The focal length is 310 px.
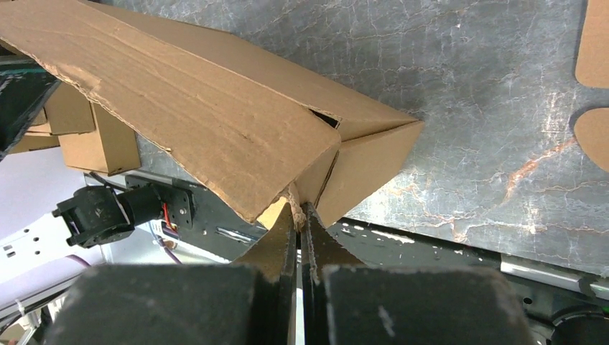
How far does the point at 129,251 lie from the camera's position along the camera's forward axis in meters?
0.699

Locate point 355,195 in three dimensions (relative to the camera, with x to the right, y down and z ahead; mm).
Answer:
(34, 14, 202)

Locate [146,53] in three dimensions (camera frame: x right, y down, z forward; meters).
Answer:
(-0.082, -0.063, 0.163)

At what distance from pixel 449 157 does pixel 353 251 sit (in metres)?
0.153

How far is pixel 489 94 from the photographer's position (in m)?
0.252

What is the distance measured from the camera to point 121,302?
31mm

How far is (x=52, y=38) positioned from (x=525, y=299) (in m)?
0.394

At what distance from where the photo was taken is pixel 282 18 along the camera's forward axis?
33.9cm

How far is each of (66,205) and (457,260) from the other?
0.512 meters

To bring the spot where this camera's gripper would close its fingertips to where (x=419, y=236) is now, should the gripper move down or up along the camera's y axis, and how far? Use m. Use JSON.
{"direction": "down", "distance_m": 0.048}

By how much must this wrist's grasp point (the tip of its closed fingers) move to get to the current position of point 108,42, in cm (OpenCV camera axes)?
(-10.5, -8.9, 2.0)

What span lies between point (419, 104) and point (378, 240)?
0.150 m

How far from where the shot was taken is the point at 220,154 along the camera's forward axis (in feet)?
0.394

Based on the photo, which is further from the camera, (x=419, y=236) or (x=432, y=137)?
(x=419, y=236)

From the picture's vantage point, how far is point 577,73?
0.213 meters

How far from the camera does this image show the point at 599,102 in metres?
0.218

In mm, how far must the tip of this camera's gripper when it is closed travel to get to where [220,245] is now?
386

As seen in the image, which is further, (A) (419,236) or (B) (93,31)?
(A) (419,236)

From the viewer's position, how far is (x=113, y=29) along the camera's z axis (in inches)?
7.05

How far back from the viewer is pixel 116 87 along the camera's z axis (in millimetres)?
143

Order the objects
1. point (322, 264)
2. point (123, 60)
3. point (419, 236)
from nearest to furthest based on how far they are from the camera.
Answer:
point (322, 264)
point (123, 60)
point (419, 236)

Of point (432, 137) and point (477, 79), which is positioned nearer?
point (477, 79)

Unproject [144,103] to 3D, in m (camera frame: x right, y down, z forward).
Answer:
(-0.070, -0.031, 0.136)

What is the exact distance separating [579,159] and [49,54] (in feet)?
1.151

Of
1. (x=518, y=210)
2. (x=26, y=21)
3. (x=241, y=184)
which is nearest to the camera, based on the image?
(x=241, y=184)

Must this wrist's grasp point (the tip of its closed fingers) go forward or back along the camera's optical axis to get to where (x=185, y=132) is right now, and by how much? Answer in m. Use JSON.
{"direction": "back", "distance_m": 0.023}

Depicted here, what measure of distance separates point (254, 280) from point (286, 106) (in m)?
0.114
